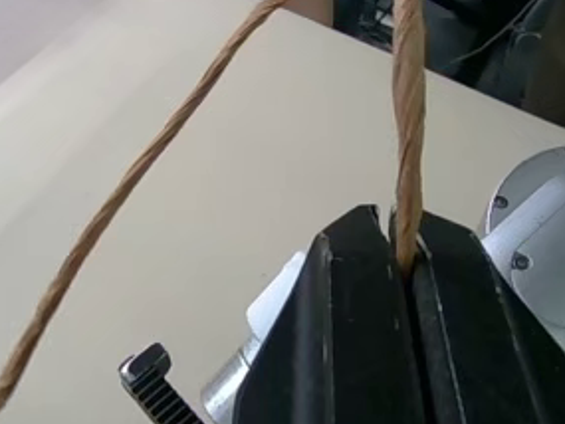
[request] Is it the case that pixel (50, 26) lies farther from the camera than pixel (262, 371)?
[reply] yes
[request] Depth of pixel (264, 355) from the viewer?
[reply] 7.1 cm
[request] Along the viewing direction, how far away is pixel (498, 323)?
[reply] 7.1 cm
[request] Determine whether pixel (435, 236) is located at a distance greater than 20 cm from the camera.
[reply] no
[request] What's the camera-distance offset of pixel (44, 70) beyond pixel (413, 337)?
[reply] 39.2 cm
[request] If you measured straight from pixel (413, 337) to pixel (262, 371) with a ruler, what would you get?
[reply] 1.4 cm
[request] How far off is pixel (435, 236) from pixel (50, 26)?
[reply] 46.5 cm
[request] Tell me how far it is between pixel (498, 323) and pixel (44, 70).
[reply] 43.2 cm
